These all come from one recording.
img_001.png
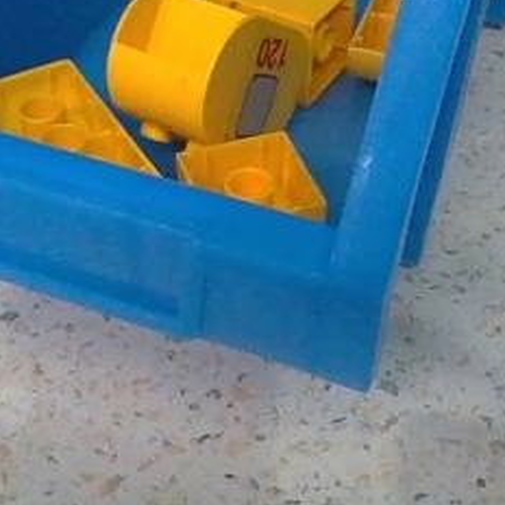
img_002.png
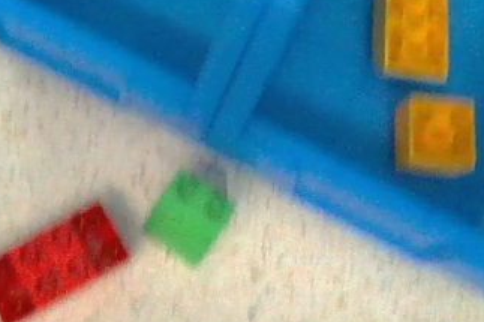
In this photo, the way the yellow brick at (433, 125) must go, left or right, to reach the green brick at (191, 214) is left.
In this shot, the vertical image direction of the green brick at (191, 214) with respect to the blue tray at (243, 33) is down.
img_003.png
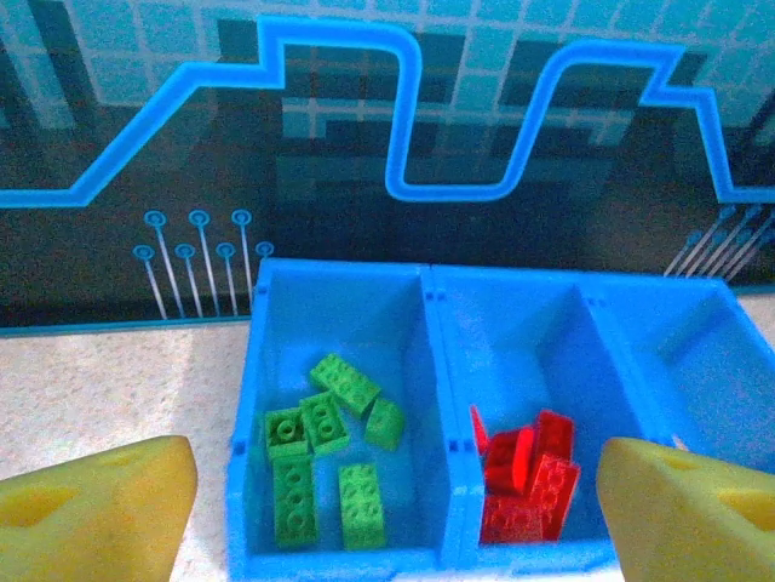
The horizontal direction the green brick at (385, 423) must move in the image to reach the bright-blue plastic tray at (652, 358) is right.
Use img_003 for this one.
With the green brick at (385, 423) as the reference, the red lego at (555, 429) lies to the right in the picture.
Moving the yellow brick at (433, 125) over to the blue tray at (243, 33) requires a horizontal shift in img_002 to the left.
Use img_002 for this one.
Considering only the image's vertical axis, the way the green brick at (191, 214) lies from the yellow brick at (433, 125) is down.
